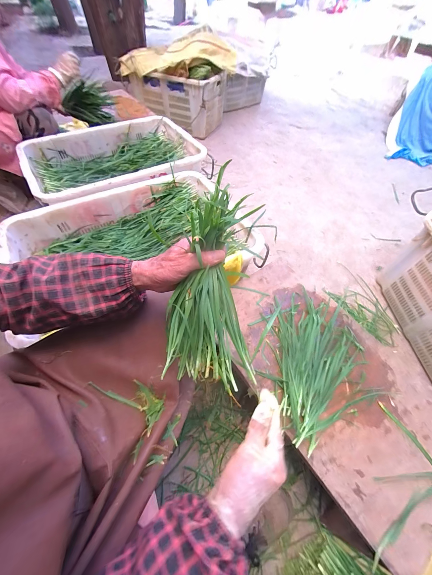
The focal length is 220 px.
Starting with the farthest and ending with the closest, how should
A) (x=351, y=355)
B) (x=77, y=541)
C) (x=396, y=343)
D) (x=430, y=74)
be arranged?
(x=430, y=74) > (x=396, y=343) > (x=351, y=355) > (x=77, y=541)

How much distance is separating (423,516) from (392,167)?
2027mm

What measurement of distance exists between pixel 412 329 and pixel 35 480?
112.8cm

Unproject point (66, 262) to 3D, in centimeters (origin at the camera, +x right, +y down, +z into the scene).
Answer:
(-22.6, -3.8, 32.9)

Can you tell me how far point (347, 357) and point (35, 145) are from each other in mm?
1370

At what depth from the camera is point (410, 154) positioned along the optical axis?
1709mm

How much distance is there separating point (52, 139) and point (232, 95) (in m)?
1.705

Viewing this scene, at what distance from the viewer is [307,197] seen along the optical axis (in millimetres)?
1411

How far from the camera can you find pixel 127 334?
42.5cm

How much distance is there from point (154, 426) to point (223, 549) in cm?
20.8

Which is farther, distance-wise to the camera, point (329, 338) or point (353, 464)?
point (329, 338)

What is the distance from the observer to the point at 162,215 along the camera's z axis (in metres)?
0.800

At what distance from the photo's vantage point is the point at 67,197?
717 mm

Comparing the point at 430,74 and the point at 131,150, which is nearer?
the point at 131,150

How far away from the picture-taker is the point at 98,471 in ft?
0.999

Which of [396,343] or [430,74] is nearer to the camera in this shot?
[396,343]

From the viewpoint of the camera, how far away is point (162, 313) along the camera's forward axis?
0.433 metres

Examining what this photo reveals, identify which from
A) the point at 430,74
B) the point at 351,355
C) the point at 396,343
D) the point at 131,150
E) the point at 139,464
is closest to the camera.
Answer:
the point at 139,464

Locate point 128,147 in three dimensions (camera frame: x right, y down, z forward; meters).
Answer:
(-0.428, -0.683, 1.063)

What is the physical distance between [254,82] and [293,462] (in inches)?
107.70

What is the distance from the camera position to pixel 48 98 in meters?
0.861

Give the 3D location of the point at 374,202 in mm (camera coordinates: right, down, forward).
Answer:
(1015, -543, 1391)

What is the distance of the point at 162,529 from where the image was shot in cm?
24.3
